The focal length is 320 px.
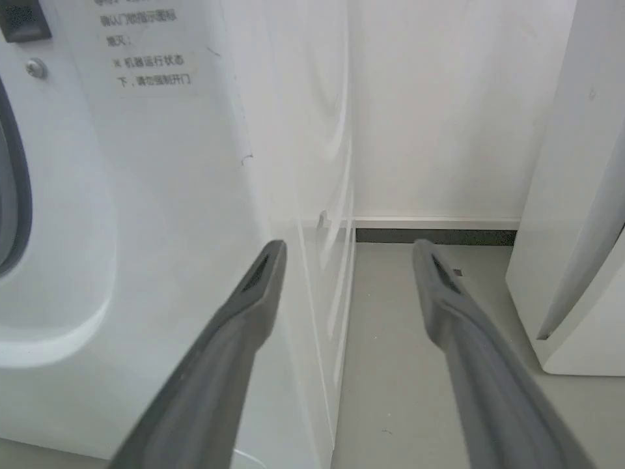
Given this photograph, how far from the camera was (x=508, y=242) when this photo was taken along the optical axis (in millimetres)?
691

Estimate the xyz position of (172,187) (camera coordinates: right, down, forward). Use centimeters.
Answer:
(-6.3, -2.1, 15.1)

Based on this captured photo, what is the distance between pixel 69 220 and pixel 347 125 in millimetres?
425

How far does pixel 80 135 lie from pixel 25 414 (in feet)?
1.222

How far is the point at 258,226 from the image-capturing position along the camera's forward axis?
0.156m

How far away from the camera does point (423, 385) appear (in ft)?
1.556

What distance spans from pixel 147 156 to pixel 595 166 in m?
0.421

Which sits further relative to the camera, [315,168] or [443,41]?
[443,41]

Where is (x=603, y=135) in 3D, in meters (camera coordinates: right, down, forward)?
(0.306, -0.105, 0.301)

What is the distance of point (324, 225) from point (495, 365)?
25.3 centimetres

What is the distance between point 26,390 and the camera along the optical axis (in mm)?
317

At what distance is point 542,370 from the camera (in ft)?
1.501

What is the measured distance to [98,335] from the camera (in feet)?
0.770

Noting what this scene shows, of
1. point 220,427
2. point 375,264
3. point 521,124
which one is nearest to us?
point 220,427

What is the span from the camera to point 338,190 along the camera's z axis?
419 mm

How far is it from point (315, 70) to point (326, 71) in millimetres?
59

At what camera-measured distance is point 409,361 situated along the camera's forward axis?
1.670 feet

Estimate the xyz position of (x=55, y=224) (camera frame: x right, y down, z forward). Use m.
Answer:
(-0.160, -0.006, 0.211)

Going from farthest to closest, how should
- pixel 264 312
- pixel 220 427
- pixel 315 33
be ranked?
pixel 315 33 → pixel 264 312 → pixel 220 427

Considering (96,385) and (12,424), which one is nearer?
(96,385)

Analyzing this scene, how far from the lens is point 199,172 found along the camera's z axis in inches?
5.68

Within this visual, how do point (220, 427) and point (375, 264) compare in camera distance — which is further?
point (375, 264)

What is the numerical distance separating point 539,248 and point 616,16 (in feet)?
0.985
